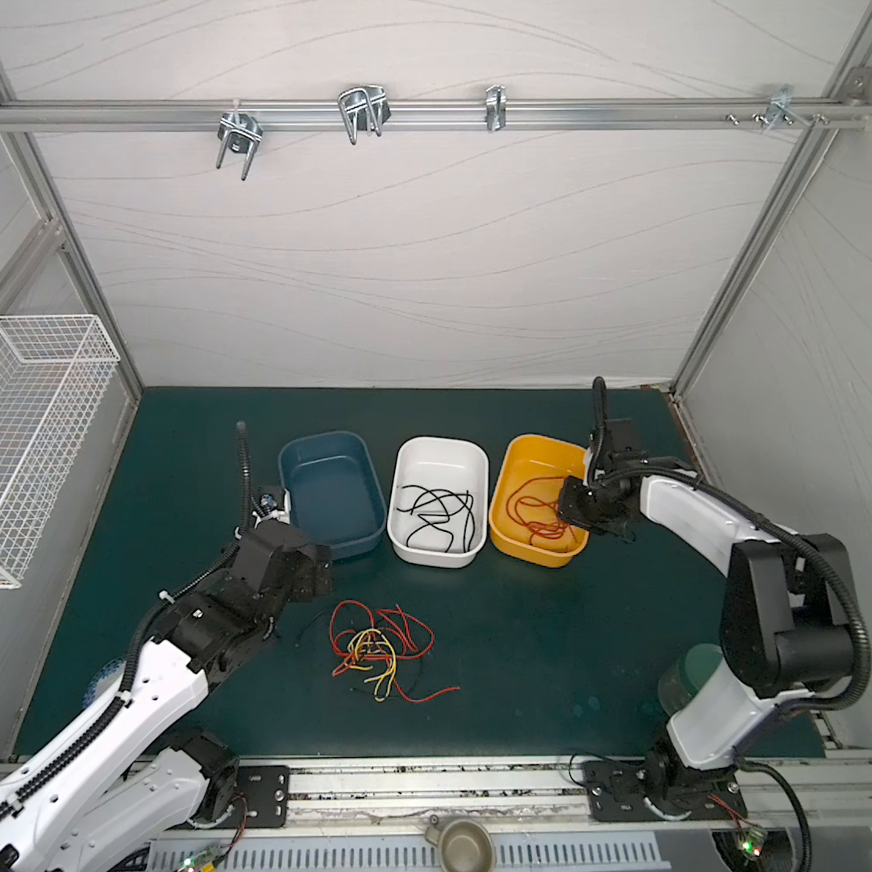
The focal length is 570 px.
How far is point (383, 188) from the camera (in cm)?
91.9
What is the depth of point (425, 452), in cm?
106.2
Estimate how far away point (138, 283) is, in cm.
105.1
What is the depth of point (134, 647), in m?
0.512
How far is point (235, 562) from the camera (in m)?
0.585
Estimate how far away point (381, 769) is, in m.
0.782
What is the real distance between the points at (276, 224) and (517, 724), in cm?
87.0
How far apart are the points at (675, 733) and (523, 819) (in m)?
0.232
